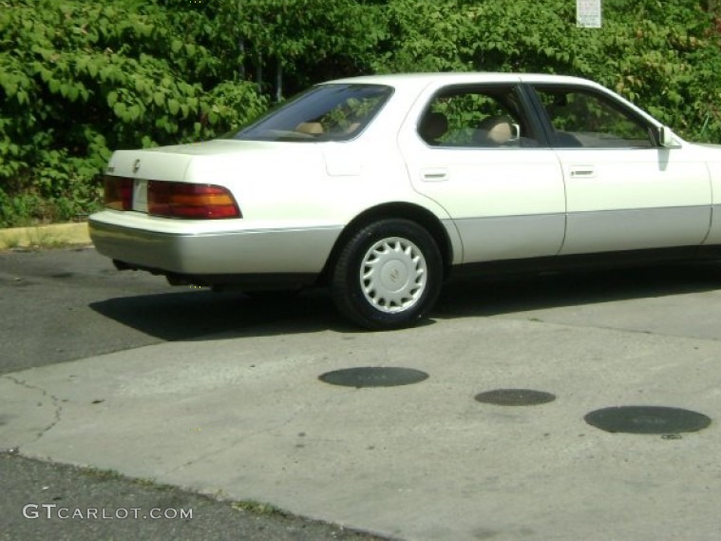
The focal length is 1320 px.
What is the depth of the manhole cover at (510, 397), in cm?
623.8
